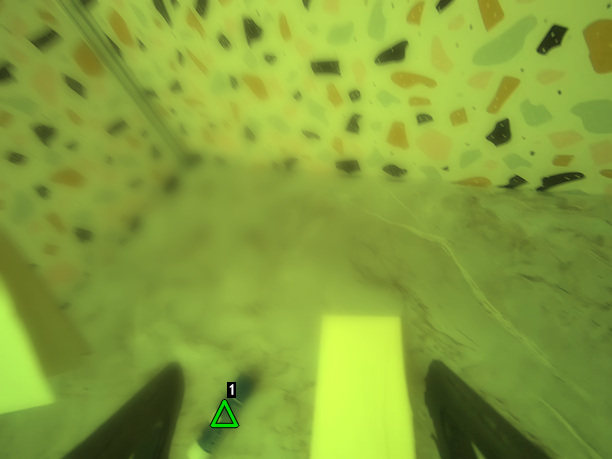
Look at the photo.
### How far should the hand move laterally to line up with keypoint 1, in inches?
left by 3.9

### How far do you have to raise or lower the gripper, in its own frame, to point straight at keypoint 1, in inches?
down by 9.9

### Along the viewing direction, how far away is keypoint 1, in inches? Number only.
12.7

